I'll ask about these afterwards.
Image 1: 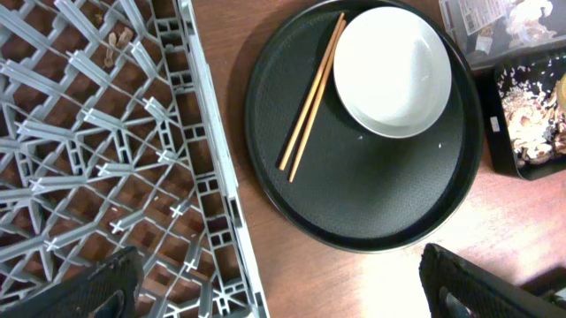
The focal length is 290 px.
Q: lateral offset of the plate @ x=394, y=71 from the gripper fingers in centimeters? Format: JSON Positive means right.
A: {"right_cm": 17}
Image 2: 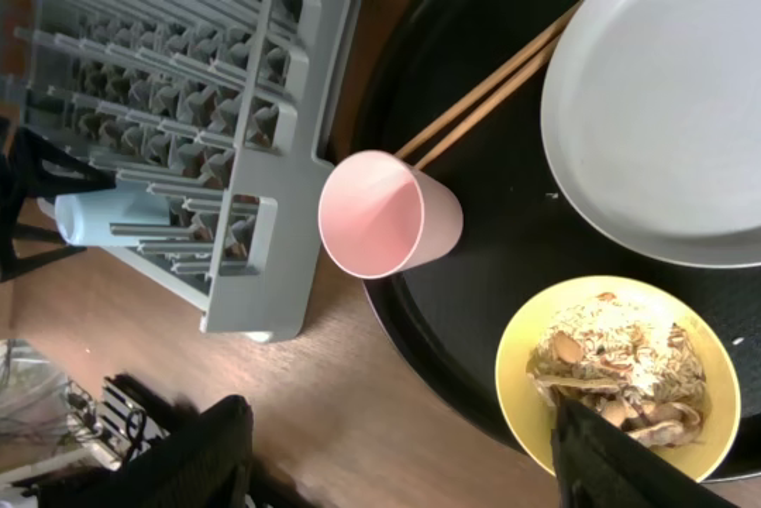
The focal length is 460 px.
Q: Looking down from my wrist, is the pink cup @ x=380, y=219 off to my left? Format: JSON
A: {"value": true}
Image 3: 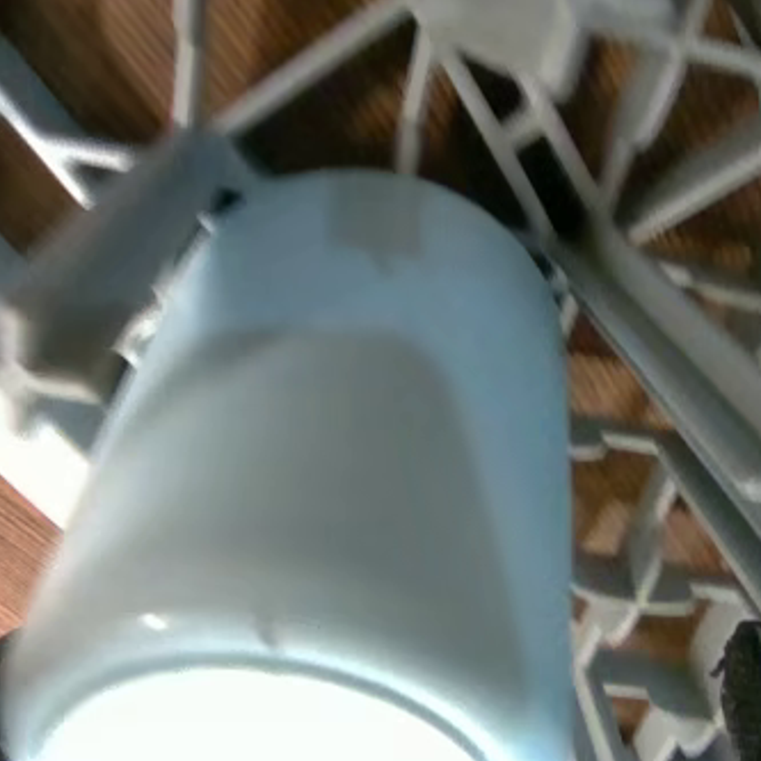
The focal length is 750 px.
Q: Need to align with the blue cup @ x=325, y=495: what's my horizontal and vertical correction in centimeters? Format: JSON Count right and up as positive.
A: {"right_cm": -1, "up_cm": 3}
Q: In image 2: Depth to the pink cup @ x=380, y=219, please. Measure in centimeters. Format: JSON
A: {"value_cm": 32}
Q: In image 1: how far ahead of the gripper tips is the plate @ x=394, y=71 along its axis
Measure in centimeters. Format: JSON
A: {"value_cm": 37}
